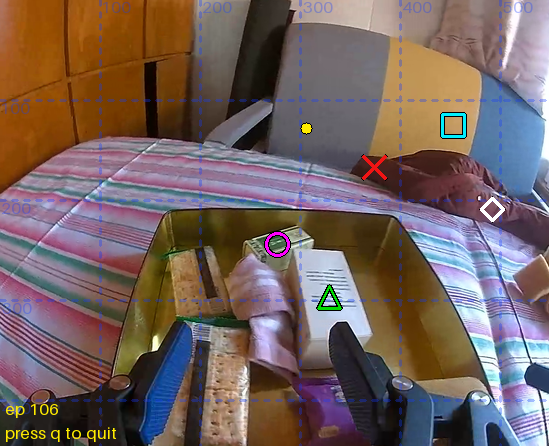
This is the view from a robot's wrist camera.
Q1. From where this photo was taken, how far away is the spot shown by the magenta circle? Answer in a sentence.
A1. Along the camera's viewing axis, the spot shown by the magenta circle is 11.5 inches out.

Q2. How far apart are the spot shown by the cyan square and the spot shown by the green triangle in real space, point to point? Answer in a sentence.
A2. Measured point to point, the spot shown by the cyan square and the spot shown by the green triangle are 37.6 inches apart.

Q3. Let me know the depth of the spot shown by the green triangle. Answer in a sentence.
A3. The spot shown by the green triangle appears at a camera distance of 8.5 inches.

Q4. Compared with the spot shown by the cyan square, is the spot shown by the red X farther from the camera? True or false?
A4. false

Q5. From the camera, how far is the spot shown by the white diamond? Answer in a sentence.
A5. Judging by eye, the spot shown by the white diamond is 17.5 inches from the camera.

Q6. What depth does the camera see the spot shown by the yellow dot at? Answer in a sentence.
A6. The photo places the spot shown by the yellow dot at a depth of 38.9 inches.

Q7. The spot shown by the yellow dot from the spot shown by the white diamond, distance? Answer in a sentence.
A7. The segment joining the spot shown by the yellow dot and the spot shown by the white diamond has a length of 27.4 inches.

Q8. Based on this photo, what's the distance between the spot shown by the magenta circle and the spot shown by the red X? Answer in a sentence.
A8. The direct distance between the spot shown by the magenta circle and the spot shown by the red X works out to 12.1 inches.

